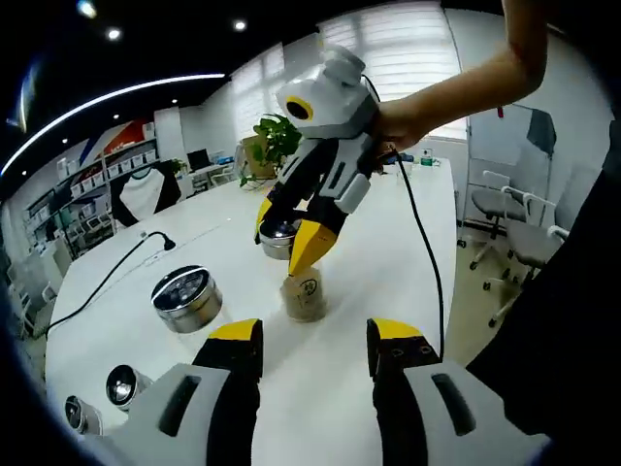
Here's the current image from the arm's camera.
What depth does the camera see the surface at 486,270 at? 1.23 meters.
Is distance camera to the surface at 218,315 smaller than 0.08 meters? No.
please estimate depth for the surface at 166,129 3.49 meters.
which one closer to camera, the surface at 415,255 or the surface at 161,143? The surface at 415,255.
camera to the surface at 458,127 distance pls 1.55 meters.
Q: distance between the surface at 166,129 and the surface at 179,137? 0.43 meters.
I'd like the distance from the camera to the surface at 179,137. 3.84 meters.
